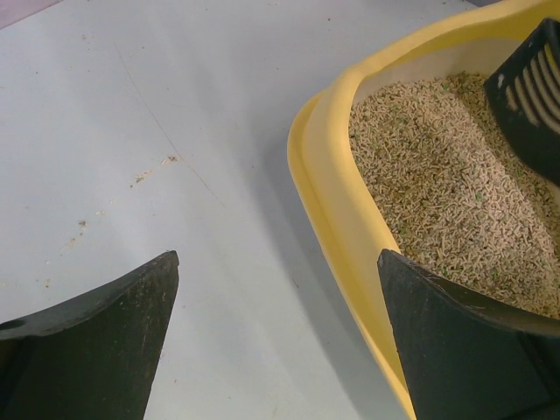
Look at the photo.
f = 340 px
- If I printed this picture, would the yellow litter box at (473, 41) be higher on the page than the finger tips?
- Yes.
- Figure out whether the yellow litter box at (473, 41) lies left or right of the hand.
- Right.
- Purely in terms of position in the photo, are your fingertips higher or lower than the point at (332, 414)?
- The fingertips are higher in the photo.
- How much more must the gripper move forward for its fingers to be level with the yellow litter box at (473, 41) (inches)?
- 10.3 in in the pointing direction.
